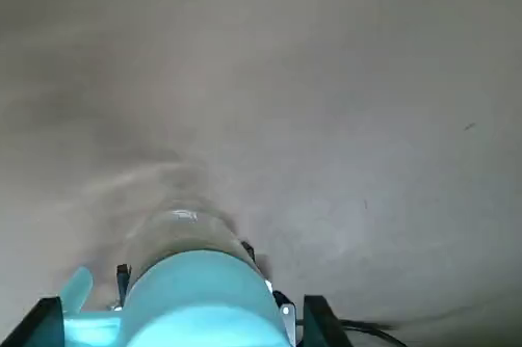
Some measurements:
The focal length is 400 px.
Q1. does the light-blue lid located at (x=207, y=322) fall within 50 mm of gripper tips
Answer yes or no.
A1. yes

